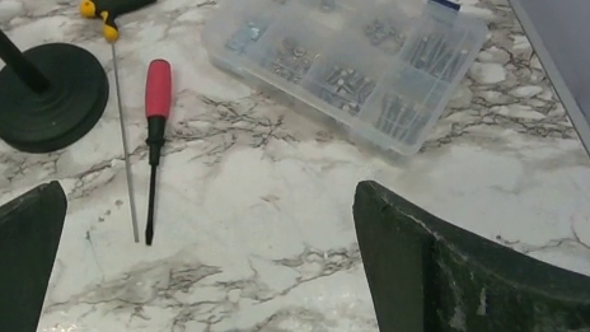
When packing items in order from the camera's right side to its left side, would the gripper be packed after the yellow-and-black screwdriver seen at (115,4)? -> no
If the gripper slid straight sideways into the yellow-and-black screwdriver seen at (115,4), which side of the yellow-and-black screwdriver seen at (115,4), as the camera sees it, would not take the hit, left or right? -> left
